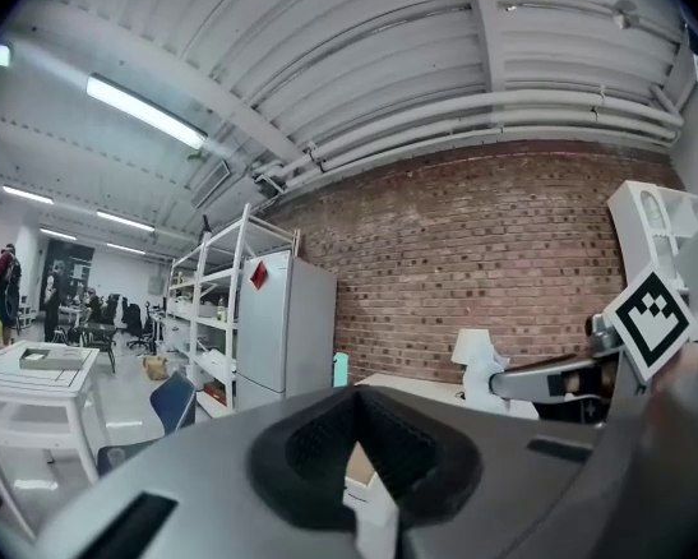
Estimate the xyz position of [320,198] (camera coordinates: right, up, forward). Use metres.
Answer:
(-0.303, 0.876, 2.005)

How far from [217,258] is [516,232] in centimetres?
324.3

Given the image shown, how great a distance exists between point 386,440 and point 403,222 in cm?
153.1

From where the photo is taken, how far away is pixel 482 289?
1.07 meters

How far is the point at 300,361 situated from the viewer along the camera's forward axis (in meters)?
1.14

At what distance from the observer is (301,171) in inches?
77.19

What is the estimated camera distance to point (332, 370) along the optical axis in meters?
1.42

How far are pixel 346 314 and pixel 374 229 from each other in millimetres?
745

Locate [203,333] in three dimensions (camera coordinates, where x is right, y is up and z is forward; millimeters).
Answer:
(-1739, -617, 1938)

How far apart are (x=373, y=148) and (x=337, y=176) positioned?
22.81 inches

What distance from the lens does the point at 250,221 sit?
151.2 centimetres

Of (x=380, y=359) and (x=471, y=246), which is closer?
(x=471, y=246)

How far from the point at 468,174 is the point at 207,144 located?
262.3cm

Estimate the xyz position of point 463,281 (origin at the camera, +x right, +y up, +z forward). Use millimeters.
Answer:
(747, -4, 1140)

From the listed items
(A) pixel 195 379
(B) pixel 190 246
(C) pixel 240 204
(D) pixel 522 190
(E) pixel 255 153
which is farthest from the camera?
(B) pixel 190 246

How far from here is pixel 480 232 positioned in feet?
3.75

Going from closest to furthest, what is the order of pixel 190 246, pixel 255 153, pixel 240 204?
pixel 255 153
pixel 240 204
pixel 190 246

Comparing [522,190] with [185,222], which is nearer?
[522,190]

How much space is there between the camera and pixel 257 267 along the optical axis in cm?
122.2

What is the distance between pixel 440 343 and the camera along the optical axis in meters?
1.13

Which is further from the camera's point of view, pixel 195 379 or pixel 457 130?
pixel 195 379

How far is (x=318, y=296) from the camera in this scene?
4.440 ft

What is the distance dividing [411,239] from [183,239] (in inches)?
185.14
